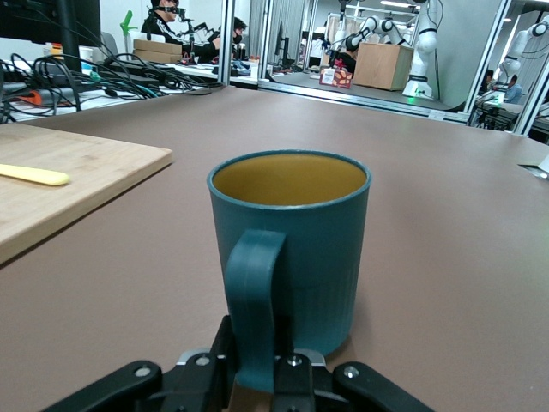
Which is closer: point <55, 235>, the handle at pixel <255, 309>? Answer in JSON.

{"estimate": "handle at pixel <255, 309>"}

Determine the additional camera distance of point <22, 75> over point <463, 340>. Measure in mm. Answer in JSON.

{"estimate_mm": 497}

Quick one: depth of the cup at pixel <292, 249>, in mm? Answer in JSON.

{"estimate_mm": 142}

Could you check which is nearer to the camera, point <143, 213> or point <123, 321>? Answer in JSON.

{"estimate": "point <123, 321>"}

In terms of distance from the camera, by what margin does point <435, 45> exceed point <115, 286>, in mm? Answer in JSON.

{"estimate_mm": 1993}

